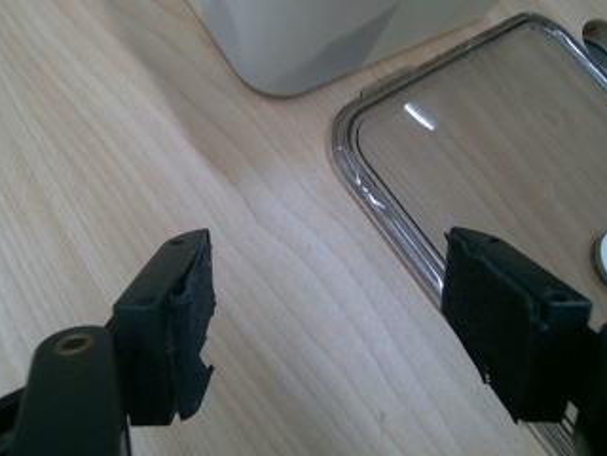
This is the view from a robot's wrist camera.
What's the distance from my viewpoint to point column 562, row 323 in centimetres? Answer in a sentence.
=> Its depth is about 6.7 centimeters.
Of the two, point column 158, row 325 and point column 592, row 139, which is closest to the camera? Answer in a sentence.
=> It looks like point column 158, row 325 is nearer.
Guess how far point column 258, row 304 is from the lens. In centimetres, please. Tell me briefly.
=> Approximately 17.1 centimeters.
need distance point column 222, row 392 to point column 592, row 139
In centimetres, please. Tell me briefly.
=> 25.6 centimeters or so.
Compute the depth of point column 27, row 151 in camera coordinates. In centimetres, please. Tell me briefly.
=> Somewhere near 16.7 centimeters.
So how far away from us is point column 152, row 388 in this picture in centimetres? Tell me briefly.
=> Looks like 6.9 centimeters.
